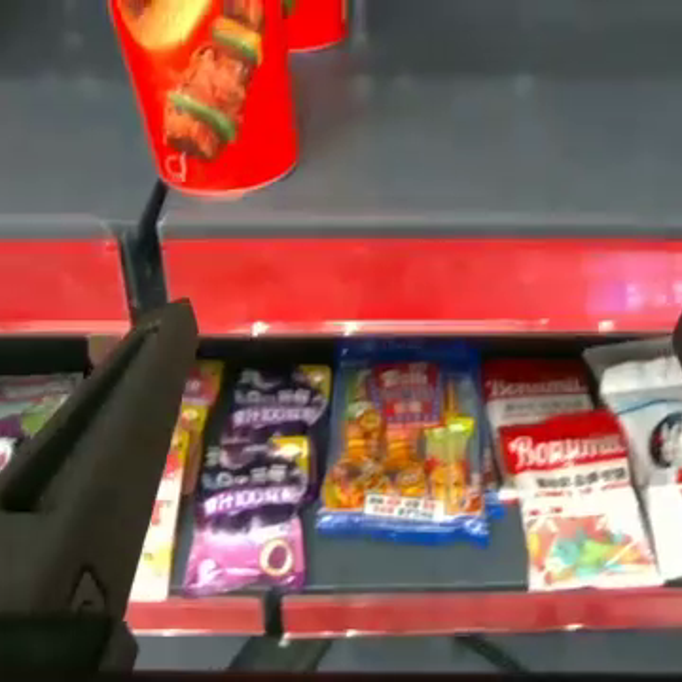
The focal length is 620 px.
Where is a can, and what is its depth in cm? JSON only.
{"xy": [201, 46], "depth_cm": 22.5}
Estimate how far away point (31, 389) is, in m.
0.69
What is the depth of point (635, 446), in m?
0.62
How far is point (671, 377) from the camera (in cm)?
65.5
